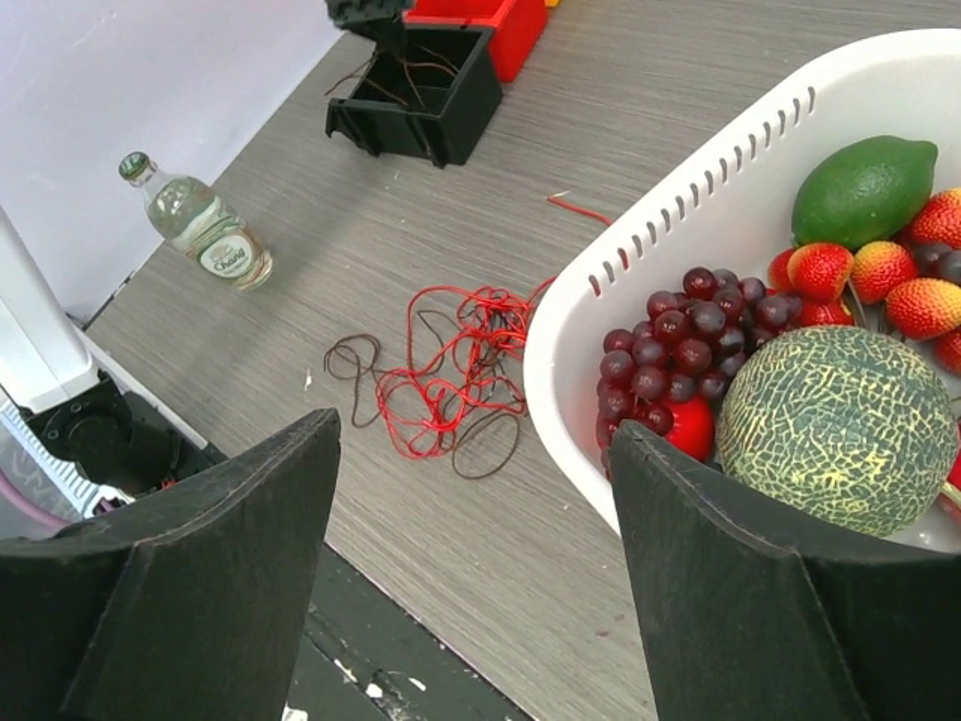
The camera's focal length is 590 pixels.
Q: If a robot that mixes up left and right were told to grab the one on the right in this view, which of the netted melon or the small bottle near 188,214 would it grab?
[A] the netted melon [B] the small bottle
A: [B]
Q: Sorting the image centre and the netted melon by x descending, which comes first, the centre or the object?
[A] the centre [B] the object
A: [B]
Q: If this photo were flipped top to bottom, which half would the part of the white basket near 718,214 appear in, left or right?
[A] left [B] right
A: [B]
